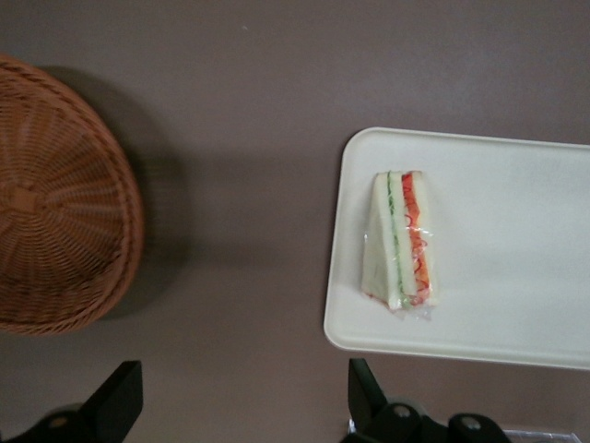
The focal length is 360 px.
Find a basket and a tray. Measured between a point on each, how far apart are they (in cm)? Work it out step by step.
Basket: at (60, 193), depth ≈ 39.3 cm
Tray: at (517, 268), depth ≈ 40.9 cm
Difference across the image ≈ 52.2 cm
Depth difference = 40.9 - 39.3 = 1.6 cm
Straight-line distance = √(difference across the image² + depth difference²) = √(52.2² + 1.6²) = 52.2 cm
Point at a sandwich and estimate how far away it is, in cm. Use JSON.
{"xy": [401, 240], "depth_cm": 35.9}
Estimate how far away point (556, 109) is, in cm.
36.1
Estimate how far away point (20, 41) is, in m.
0.364
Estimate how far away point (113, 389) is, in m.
0.118
